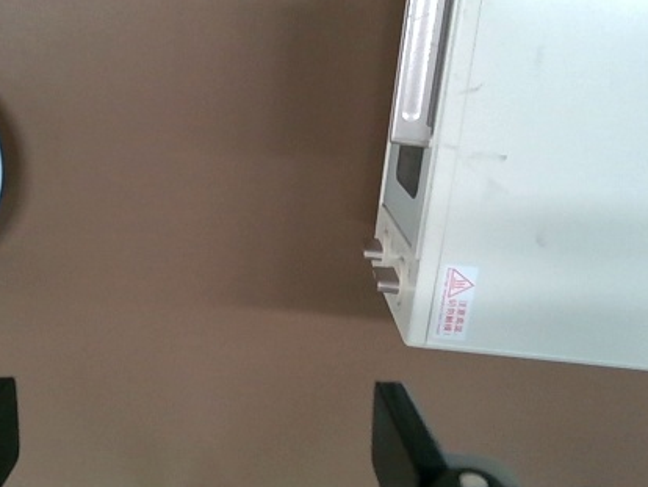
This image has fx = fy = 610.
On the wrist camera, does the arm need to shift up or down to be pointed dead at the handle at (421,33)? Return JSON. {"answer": "up"}
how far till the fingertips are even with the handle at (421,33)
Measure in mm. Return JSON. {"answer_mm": 259}
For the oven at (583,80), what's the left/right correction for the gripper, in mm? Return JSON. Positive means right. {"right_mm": 223}
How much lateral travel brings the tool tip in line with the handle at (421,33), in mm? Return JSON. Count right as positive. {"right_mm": 125}
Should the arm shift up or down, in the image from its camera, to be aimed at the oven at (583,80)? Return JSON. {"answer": "up"}
